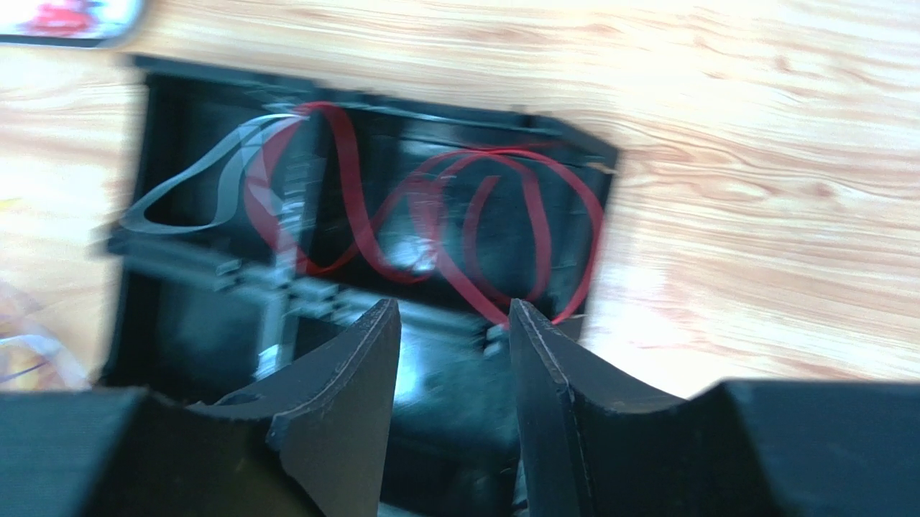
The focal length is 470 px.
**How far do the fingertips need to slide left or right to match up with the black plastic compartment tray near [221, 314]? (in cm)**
For the black plastic compartment tray near [221, 314]: 18.3 cm left.

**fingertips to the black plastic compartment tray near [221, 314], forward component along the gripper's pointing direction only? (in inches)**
Estimated 4.5 in.

